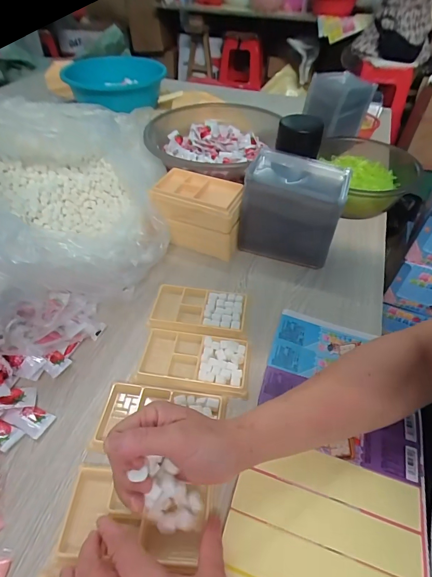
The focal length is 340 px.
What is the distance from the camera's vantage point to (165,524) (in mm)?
297

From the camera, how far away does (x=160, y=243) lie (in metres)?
0.539

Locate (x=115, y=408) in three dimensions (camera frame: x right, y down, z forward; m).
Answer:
(-0.114, 0.135, 0.388)

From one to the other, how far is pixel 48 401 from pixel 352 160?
709 millimetres

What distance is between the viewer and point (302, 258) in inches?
21.56

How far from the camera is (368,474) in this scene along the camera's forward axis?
0.341m

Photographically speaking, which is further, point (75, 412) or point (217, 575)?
point (75, 412)

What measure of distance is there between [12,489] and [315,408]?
297 mm

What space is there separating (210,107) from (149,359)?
25.52 inches

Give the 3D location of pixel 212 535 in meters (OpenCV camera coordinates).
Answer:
(-0.003, 0.204, 0.284)

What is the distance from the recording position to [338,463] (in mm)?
345

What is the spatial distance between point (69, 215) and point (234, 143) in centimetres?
38.5

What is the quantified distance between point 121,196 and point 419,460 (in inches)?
22.88

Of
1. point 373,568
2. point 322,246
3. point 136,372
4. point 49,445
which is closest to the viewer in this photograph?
point 373,568

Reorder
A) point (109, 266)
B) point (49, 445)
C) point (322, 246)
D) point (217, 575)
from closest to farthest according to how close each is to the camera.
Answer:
point (217, 575), point (49, 445), point (109, 266), point (322, 246)

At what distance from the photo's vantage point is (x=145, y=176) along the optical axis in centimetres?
61.4

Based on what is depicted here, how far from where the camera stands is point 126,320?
0.481 meters

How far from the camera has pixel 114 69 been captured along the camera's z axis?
112.0 cm

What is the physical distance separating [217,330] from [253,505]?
20.0 cm

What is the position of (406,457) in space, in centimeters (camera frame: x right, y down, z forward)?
(19.7, 17.4, 35.4)

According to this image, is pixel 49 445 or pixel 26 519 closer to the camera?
pixel 26 519

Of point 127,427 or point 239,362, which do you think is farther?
point 239,362

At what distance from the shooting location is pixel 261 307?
19.02 inches
